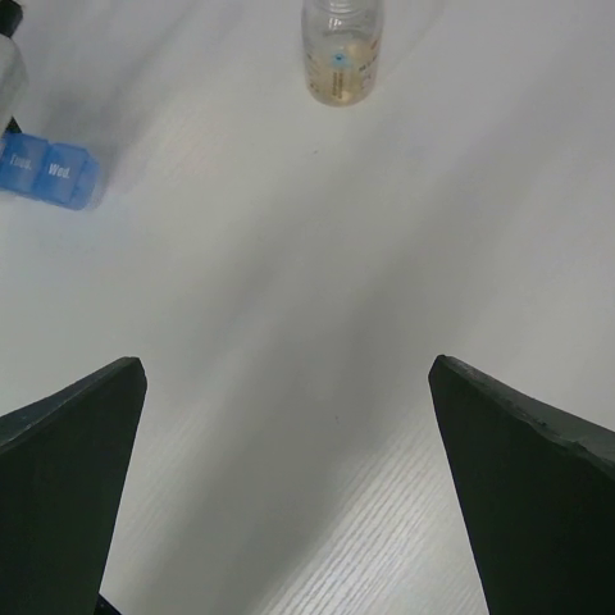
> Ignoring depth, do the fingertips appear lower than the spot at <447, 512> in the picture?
No.
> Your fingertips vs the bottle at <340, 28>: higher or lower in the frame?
In the frame, the fingertips appear lower than the bottle at <340, 28>.
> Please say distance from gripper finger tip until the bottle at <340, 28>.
Estimated at 231 mm.
